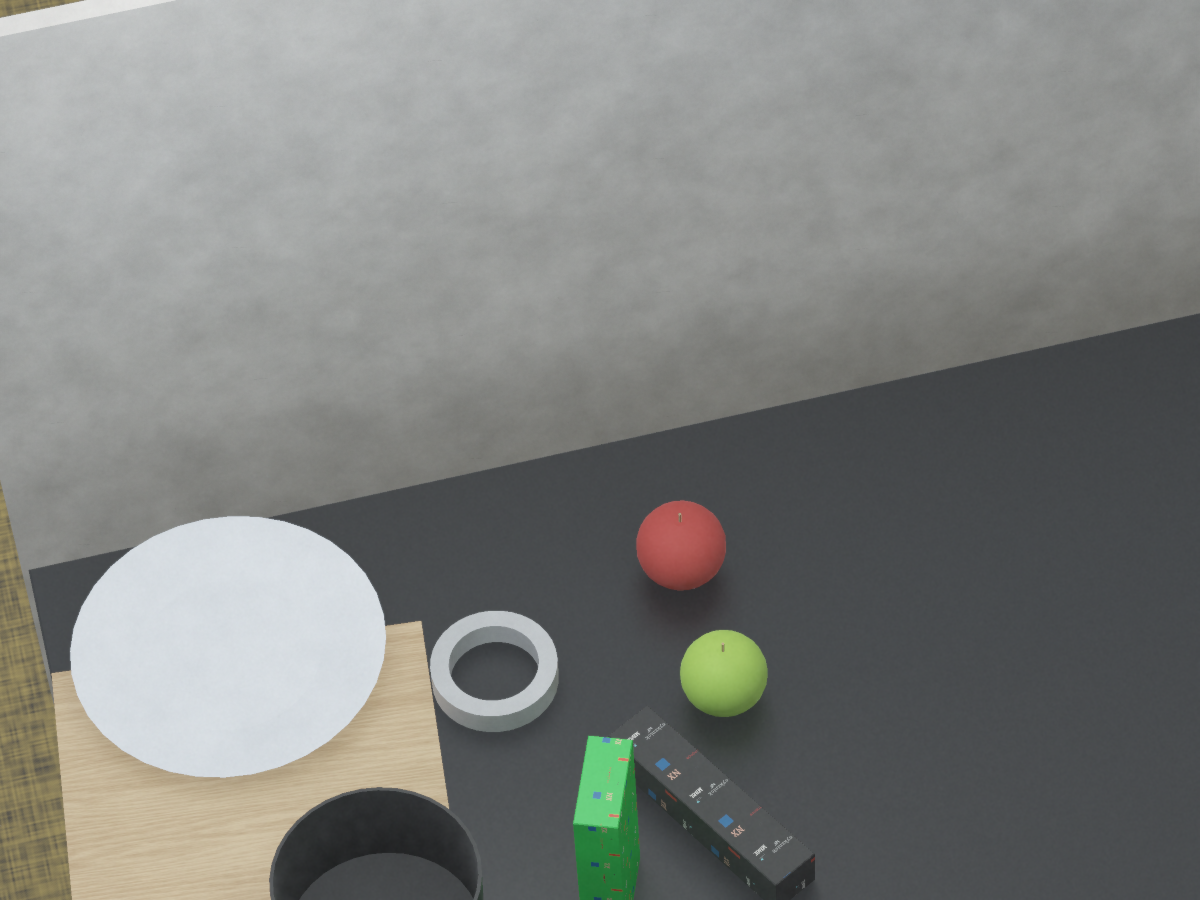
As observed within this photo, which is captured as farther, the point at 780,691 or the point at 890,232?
the point at 890,232

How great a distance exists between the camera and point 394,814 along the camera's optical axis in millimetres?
3865

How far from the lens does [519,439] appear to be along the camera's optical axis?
175.78 inches

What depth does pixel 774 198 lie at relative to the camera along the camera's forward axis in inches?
168.30

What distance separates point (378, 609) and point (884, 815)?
46.9cm

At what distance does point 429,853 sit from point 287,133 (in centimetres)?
63.1

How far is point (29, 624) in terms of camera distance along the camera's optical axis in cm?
518.0

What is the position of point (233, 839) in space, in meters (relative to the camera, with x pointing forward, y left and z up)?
(3.930, 0.303, -0.321)

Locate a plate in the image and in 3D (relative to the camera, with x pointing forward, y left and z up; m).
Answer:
(228,646), at (4.041, 0.315, -0.167)

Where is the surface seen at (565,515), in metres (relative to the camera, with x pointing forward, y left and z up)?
(4.115, 0.030, -0.057)

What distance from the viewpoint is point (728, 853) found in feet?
12.710

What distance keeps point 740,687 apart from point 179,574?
0.506 metres

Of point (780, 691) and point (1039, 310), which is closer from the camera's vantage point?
point (780, 691)

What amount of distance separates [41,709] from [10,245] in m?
1.136

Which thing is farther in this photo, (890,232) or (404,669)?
(890,232)

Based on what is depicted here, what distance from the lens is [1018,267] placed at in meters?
4.441

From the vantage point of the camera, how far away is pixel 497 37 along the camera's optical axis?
4.017m

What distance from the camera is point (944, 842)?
12.798 feet
